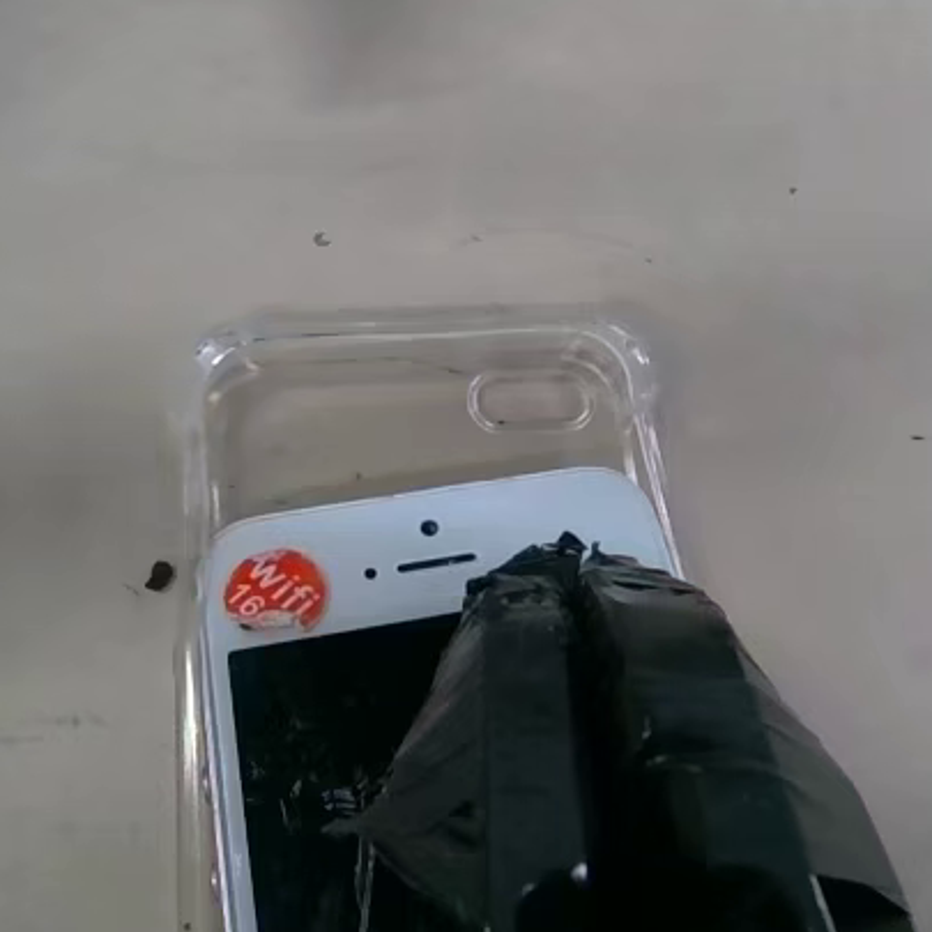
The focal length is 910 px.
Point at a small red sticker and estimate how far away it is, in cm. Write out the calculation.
Location: (279, 590)
Edge pixels: (226, 586), (325, 590)
Size in the image = √((325 − 226)² + (590 − 586)²) = 99 px
Physical size ≈ 1.1 cm
Depth = focal length × physical size / size in the image = 910 × 1.1 / 99 = 10.1 cm
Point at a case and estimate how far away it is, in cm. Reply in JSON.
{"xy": [339, 406], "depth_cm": 11.9}
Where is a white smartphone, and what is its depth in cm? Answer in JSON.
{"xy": [334, 601], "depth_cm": 10.1}
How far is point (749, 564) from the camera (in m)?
0.12
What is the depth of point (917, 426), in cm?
12.6
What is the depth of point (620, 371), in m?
0.12
